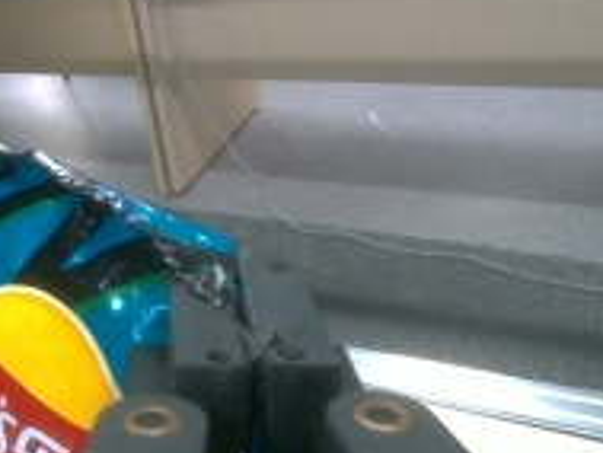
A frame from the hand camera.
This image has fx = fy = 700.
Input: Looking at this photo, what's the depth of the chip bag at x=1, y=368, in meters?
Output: ~0.129 meters
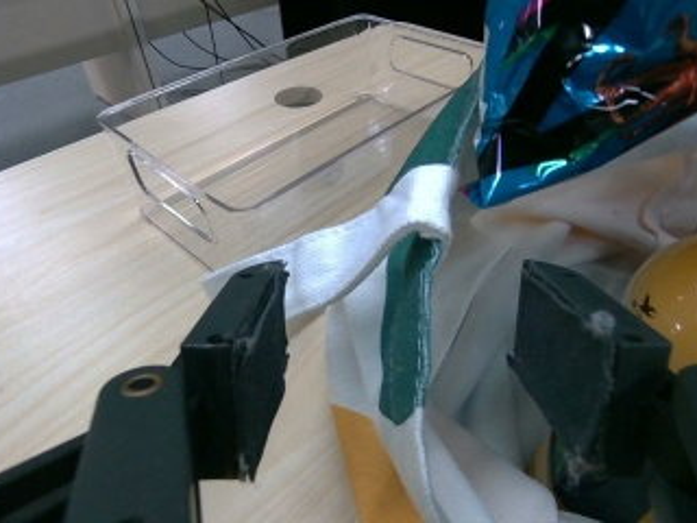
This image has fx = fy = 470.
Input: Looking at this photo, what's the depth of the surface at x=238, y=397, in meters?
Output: ~0.071 meters
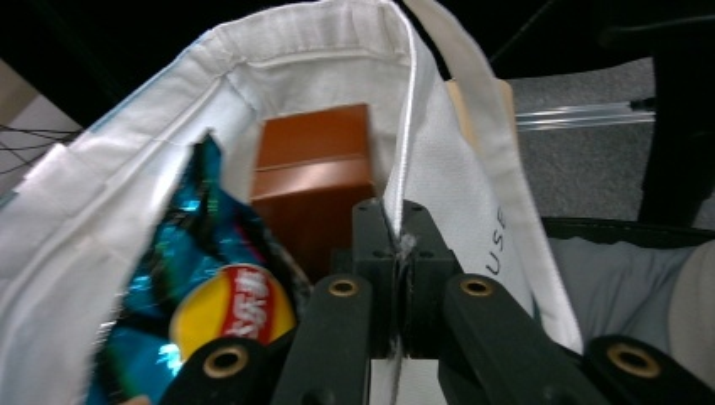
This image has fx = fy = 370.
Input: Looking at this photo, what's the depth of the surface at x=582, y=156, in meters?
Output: ~1.115 meters
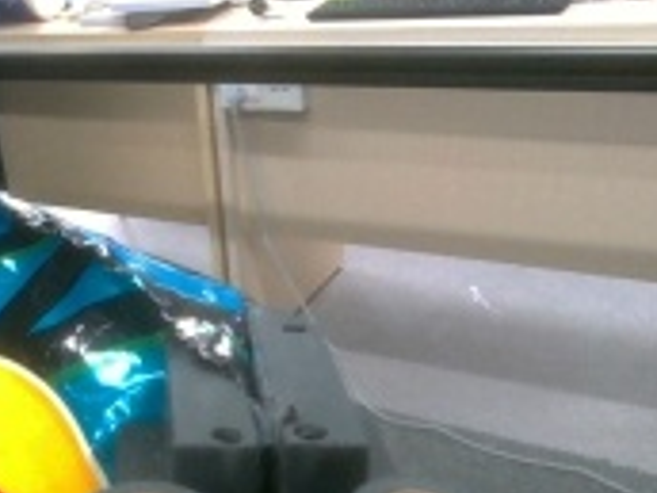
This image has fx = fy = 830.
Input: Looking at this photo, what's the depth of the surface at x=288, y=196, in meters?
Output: ~1.624 meters
